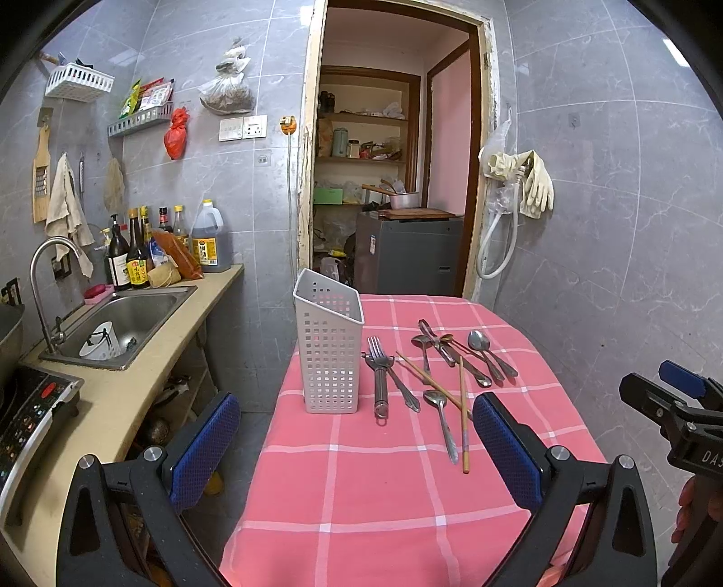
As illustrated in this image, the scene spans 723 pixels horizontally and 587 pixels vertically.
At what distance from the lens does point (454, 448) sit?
295 mm

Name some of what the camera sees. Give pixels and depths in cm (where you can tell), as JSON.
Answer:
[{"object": "cooktop", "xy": [27, 420]}, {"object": "metal-handled peeler", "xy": [381, 389], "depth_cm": 38.8}, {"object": "grey tiled wall", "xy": [610, 226]}, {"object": "steel sink", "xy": [122, 325], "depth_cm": 65.7}, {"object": "doorway", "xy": [393, 181]}, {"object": "pink checked tablecloth", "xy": [375, 479], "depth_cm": 25.4}]

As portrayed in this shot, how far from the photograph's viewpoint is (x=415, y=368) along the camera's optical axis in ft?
1.50

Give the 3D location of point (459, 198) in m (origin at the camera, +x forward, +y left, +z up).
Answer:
(1.471, -0.601, 0.685)

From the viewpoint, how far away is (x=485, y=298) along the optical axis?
1.16 m

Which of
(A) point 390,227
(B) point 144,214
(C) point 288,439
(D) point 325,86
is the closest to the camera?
(C) point 288,439

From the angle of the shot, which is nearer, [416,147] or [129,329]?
[129,329]

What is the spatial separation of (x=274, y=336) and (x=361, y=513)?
3.156ft

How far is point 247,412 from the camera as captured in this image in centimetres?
125.5

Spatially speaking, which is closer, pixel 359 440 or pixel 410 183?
pixel 359 440

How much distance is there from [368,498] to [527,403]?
11.66 inches

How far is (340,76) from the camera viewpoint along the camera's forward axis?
5.272 feet

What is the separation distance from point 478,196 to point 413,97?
1443 millimetres

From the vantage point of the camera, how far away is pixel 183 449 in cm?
6.6

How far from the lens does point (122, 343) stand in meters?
0.63

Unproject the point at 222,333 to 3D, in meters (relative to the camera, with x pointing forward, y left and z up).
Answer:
(1.056, 0.559, -0.080)

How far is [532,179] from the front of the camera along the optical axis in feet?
2.41

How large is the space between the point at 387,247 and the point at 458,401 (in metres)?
1.11
